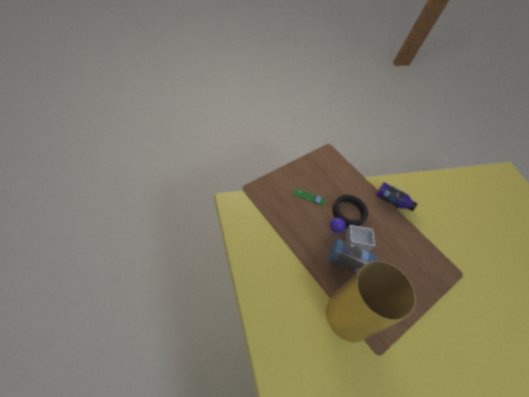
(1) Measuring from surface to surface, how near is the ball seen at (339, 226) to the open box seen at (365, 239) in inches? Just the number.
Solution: 0.4
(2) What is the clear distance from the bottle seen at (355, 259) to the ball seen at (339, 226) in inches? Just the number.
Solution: 1.3
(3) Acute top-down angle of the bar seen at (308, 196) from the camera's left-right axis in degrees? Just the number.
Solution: 17
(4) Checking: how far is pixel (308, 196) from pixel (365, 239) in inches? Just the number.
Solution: 8.0
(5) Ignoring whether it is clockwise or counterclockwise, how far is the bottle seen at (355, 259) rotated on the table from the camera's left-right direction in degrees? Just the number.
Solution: 20
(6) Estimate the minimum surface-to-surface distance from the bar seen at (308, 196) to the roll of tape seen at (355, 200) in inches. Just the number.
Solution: 1.0
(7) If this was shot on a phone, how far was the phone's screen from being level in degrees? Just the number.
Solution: 36
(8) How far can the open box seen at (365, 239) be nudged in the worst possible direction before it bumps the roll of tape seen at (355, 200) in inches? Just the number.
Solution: 0.5
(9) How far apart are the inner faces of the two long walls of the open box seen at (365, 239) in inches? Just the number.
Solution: 1.9
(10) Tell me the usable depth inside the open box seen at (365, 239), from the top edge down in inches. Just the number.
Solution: 1.2
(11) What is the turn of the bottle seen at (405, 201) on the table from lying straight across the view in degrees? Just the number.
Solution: 29
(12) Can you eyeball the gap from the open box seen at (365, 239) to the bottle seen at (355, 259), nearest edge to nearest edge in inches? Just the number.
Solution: 0.6
